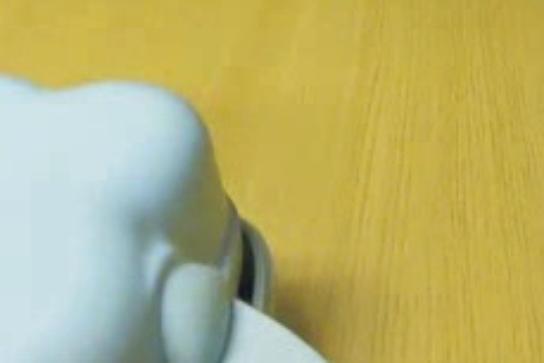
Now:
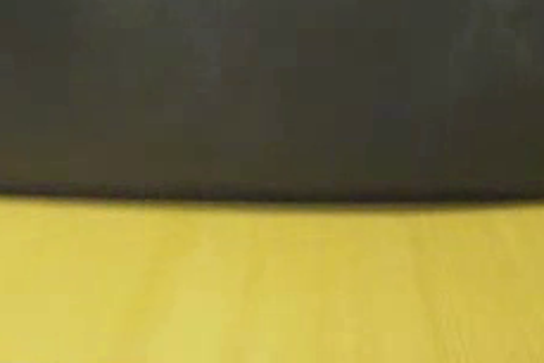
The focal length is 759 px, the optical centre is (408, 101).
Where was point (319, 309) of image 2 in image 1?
[451, 80]
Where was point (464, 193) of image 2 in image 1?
out of view
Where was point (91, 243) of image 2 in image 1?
[189, 12]
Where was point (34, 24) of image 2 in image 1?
out of view
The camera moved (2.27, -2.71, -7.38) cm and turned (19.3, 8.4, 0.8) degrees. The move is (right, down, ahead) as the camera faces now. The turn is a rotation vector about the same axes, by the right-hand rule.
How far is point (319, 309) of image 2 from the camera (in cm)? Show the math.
Same point in image 1: (451, 80)
Lens distortion: too large to triangulate
Estimated depth: about 50.9 cm
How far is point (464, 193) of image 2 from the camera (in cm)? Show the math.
Same point in image 1: out of view, so can't triangulate
Estimated depth: about 69.1 cm
